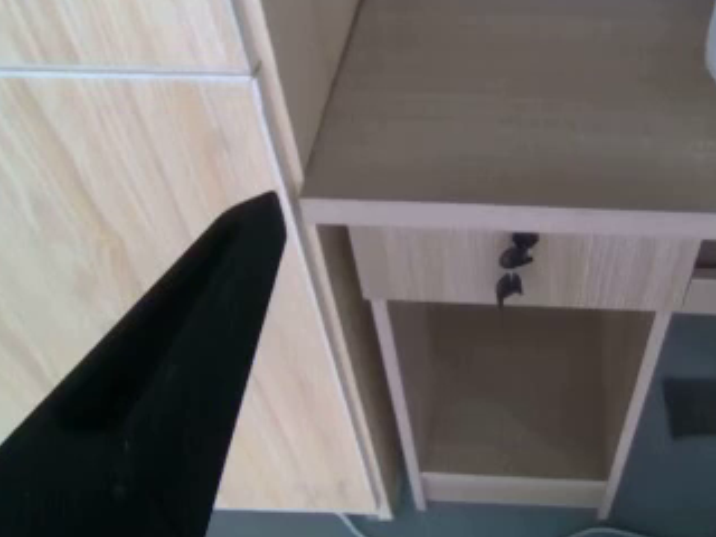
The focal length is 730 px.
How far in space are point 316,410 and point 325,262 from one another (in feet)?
0.780

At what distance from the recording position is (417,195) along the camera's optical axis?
56.3cm

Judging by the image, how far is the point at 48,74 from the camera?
52.1 cm

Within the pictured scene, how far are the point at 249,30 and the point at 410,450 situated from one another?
61.0 cm

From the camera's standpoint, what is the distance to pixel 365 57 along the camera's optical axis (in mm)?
677

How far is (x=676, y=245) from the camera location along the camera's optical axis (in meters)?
0.564

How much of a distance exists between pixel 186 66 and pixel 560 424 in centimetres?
75.1

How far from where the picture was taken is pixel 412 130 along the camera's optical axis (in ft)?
1.999

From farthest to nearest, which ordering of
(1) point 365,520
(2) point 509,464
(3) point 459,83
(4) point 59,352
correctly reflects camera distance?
(1) point 365,520
(2) point 509,464
(4) point 59,352
(3) point 459,83

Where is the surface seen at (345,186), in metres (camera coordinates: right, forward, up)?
(-0.007, 0.579, 0.063)

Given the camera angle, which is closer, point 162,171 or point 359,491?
point 162,171

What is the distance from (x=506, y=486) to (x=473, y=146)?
60.5 centimetres

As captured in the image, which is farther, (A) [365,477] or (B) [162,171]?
(A) [365,477]

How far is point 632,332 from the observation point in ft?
2.518

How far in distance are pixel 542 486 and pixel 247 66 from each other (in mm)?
754

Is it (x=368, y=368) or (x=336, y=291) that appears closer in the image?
(x=336, y=291)

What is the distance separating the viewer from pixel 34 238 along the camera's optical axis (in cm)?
65.6

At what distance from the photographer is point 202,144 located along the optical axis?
54.7cm

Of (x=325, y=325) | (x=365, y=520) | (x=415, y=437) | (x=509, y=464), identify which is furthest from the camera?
(x=365, y=520)

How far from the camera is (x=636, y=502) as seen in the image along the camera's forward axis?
1.038 metres

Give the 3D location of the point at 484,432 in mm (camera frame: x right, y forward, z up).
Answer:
(183, 1032, -238)

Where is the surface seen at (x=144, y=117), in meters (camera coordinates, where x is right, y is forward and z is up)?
(-0.144, 0.537, 0.104)

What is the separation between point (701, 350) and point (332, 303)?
0.772 m
